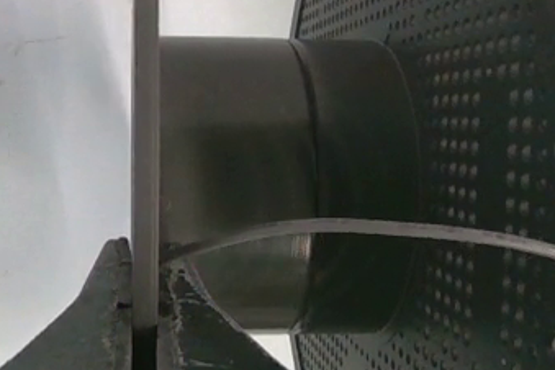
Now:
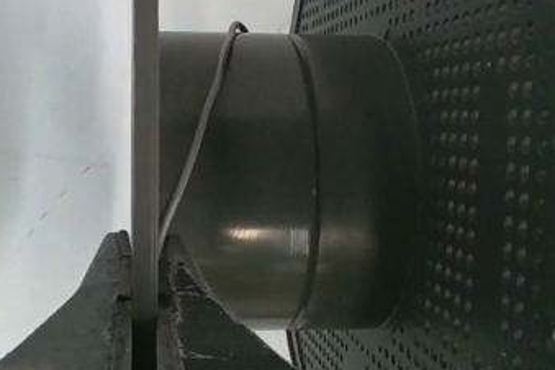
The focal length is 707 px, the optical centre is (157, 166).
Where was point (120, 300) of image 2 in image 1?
on the gripper
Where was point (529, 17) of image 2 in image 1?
on the gripper
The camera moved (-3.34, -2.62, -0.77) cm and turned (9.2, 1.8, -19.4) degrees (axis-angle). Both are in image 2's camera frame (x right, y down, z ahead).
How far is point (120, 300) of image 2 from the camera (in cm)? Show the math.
In image 1: it moves with the camera, so can't triangulate
Estimated depth ≈ 10.4 cm
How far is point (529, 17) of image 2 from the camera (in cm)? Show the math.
In image 1: it moves with the camera, so can't triangulate
Estimated depth ≈ 11.3 cm
